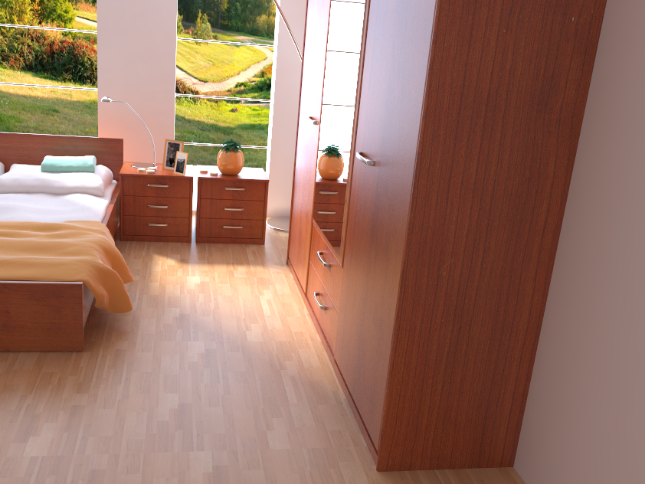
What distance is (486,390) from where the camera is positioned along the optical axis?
2.14 metres

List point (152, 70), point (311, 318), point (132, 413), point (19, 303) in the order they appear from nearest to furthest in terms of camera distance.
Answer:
point (132, 413) < point (19, 303) < point (311, 318) < point (152, 70)

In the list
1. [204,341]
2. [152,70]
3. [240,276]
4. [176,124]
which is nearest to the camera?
[204,341]

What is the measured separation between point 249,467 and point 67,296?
42.1 inches

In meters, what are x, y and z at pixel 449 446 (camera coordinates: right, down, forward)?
(0.40, 0.65, 2.17)

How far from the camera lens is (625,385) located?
1.71m

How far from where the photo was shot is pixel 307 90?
139 inches

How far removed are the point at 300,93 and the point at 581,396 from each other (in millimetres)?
2370

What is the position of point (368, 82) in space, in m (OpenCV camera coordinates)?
(0.16, -0.56, 2.39)

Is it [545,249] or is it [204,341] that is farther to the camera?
[204,341]

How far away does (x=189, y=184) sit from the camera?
414 cm

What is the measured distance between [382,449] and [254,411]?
20.6 inches

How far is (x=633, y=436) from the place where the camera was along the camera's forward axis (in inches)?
65.9

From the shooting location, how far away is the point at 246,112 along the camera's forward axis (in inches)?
262

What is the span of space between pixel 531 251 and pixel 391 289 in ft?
1.39

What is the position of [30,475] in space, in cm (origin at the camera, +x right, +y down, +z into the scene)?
(-86, 69, 197)

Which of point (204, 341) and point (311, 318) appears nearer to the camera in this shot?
point (204, 341)

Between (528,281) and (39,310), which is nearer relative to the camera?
(528,281)

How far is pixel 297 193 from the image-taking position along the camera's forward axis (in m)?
3.74

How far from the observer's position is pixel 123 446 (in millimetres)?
2151

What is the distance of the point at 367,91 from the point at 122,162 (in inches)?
99.8

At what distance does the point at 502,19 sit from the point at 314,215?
5.25ft

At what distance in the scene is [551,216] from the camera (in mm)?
1995
